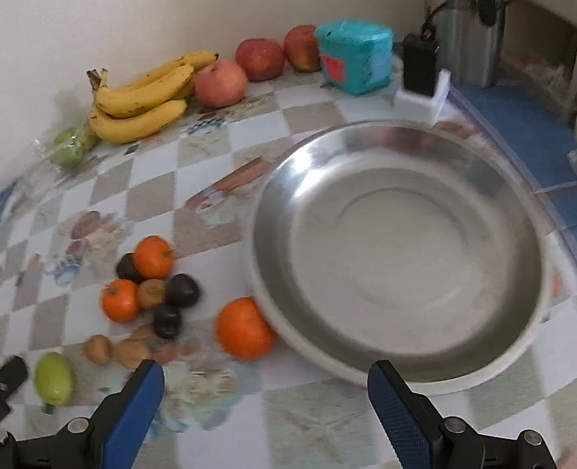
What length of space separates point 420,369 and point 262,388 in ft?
0.334

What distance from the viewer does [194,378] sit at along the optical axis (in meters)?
0.186

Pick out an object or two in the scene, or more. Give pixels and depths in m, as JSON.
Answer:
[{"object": "steel dish", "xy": [507, 339], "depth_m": 0.143}]

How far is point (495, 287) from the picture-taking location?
7.35 inches

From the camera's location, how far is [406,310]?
0.630 feet

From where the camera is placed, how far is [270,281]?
0.638 ft

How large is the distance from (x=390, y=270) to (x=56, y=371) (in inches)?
11.05

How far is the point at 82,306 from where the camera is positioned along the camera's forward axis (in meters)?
0.241

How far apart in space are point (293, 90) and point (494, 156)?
0.868 feet

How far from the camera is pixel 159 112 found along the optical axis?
0.372 meters

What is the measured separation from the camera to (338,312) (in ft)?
0.652

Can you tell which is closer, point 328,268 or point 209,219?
point 328,268

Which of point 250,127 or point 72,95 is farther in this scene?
point 72,95

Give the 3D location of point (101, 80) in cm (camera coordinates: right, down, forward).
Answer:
(-28.5, -26.2, 37.2)

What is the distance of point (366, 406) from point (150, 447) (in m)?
0.154

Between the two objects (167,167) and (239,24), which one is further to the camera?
(239,24)

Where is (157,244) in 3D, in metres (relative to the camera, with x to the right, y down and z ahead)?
(-0.104, 0.005, 0.227)

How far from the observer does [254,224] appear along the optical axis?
0.216 meters
